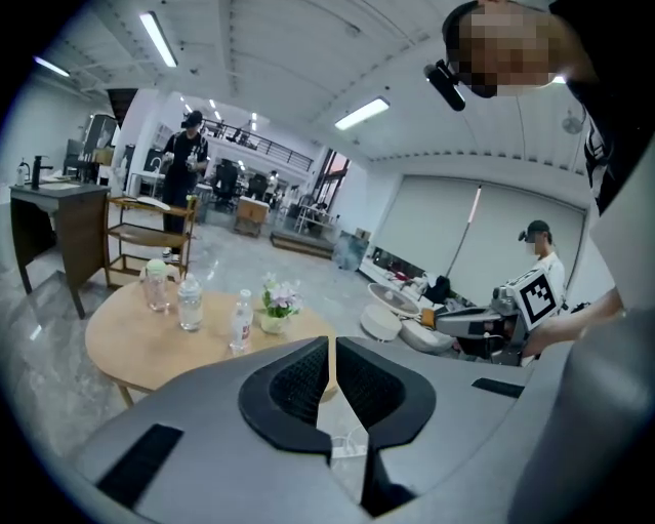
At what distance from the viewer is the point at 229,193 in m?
3.254

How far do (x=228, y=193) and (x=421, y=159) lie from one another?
171.09 inches

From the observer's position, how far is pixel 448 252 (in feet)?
7.287

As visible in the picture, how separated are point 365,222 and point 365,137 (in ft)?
6.288

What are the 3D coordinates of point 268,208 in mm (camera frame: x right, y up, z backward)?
(-1230, 1102, -3019)

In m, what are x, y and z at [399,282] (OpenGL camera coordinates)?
(1.302, -0.374, -2.659)

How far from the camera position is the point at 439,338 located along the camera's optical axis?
55.98 inches

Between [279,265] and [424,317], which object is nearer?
[424,317]

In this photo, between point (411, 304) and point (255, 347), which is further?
point (411, 304)

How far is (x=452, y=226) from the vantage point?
2190mm

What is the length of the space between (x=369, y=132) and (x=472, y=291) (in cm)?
336.9

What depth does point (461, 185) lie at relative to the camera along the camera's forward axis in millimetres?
2039

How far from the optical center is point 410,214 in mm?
2892

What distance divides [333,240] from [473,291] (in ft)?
12.027

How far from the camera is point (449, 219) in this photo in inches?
88.09

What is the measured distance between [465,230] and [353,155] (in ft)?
10.027

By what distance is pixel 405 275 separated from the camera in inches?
109.34

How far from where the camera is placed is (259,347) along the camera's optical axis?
48.5 centimetres

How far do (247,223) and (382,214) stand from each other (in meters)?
2.972

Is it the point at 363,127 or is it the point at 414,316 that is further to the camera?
the point at 363,127

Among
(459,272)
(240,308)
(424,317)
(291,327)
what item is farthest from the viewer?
(459,272)

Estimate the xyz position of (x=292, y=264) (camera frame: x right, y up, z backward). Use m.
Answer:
(-0.597, -0.035, -2.633)

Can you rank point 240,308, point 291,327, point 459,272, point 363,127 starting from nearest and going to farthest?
point 240,308 < point 291,327 < point 459,272 < point 363,127
